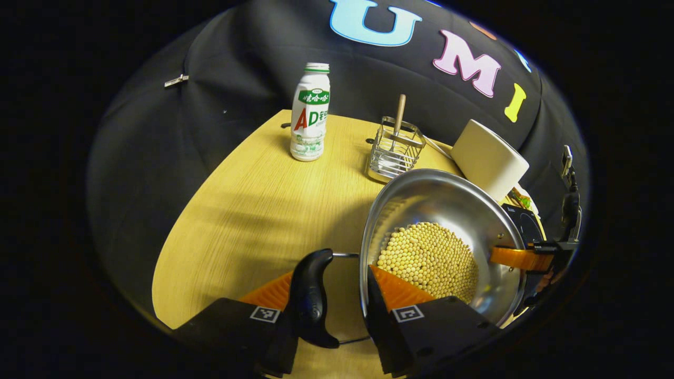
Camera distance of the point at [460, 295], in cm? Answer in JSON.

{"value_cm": 13.4}

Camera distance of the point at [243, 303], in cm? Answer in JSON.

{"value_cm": 6.0}

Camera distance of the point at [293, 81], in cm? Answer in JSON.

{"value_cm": 42.6}

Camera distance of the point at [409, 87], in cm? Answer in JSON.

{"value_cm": 46.0}

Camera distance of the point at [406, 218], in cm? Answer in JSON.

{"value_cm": 20.8}

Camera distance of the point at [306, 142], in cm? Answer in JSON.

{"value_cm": 25.8}

